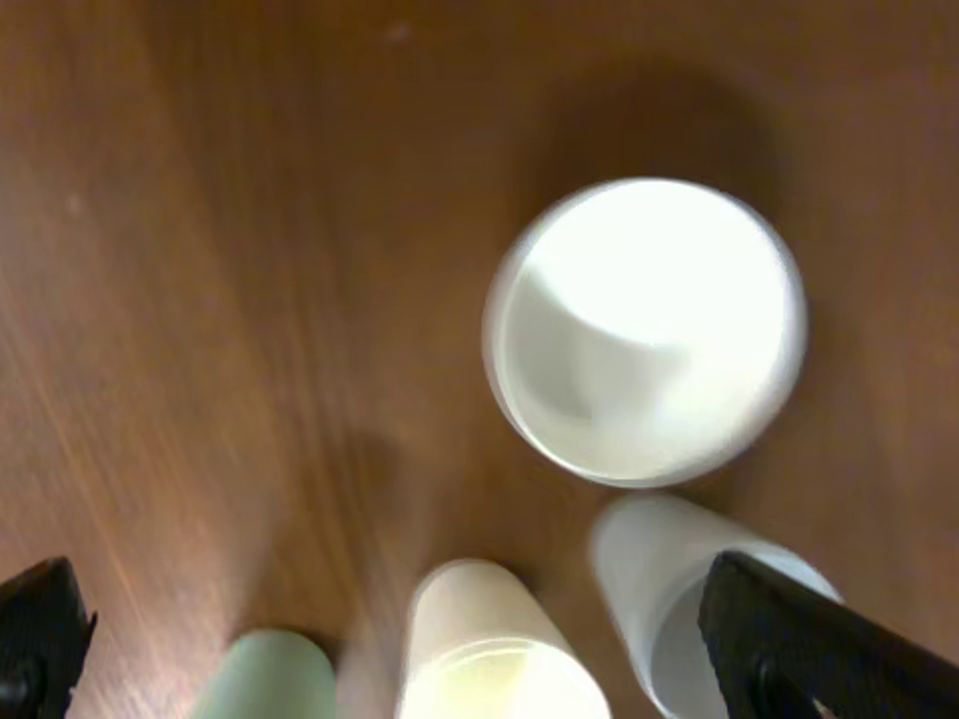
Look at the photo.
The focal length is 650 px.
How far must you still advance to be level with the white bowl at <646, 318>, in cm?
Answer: 20.8 cm
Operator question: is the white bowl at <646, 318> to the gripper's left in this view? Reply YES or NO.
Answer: NO
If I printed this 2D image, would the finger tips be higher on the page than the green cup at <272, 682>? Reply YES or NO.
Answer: YES
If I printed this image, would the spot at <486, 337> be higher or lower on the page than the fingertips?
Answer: higher
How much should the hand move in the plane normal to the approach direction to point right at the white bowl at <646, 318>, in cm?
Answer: right by 11.3 cm, down by 4.2 cm
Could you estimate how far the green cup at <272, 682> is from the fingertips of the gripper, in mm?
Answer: 211 mm
